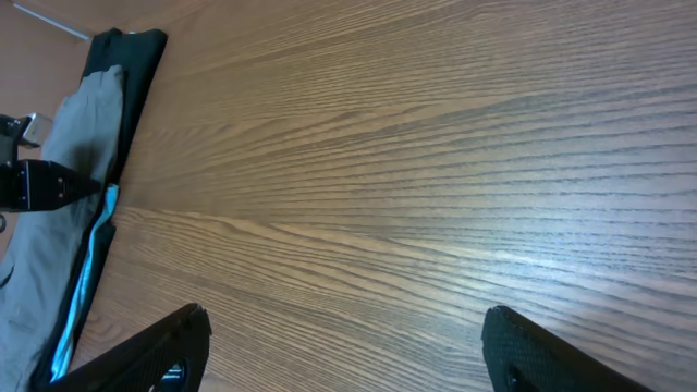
**From the camera, how far is the black striped garment at 137,54 (inches)?**
About 23.4 inches.

**Which sits closer to the camera, the spot at pixel 571,369 or the shorts at 65,142, in this frame?**
The spot at pixel 571,369.

**As seen in the photo, which lies farther from the camera: the spot at pixel 622,51 or the spot at pixel 52,288?**
The spot at pixel 52,288.

**depth of the spot at pixel 125,276
[inches]**
About 19.4 inches.

**Camera-to-spot at pixel 377,183 range (inches)?**
About 12.5 inches.

**Quick one: depth of the spot at pixel 615,259 (inches)?**
About 8.5 inches.

